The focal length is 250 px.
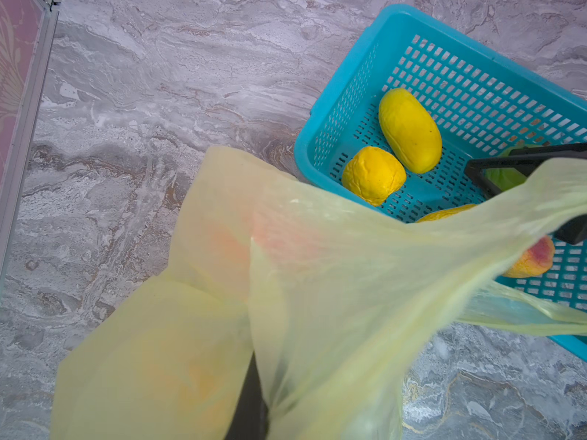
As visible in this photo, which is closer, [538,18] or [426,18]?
[426,18]

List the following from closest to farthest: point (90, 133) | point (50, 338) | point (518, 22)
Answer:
point (50, 338)
point (90, 133)
point (518, 22)

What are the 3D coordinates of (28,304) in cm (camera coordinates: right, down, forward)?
(-30.7, 9.2, 25.7)

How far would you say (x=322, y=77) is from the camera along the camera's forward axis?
1.331 feet

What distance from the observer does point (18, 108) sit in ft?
1.152

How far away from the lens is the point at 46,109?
1.041ft

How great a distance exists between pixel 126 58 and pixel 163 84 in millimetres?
74

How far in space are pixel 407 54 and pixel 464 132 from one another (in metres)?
0.138

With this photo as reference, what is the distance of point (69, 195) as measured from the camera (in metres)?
0.294

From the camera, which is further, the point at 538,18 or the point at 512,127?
the point at 538,18

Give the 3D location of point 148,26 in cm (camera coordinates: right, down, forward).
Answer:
(-23.8, -29.8, 37.9)

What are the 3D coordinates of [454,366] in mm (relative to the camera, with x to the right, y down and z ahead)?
(194, 166, 325)

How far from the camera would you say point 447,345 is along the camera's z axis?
12.98 inches

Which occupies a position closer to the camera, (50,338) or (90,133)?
(50,338)

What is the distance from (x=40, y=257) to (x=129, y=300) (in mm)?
127

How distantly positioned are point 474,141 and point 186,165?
0.423 meters

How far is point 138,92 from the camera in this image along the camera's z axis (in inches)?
13.61

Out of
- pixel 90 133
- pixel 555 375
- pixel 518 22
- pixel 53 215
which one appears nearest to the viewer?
pixel 53 215

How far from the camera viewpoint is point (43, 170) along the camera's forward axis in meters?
0.296

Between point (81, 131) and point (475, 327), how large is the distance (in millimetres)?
583

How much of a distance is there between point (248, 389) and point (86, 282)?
1.035 ft

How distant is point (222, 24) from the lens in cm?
40.1

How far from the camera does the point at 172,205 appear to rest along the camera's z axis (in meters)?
0.314
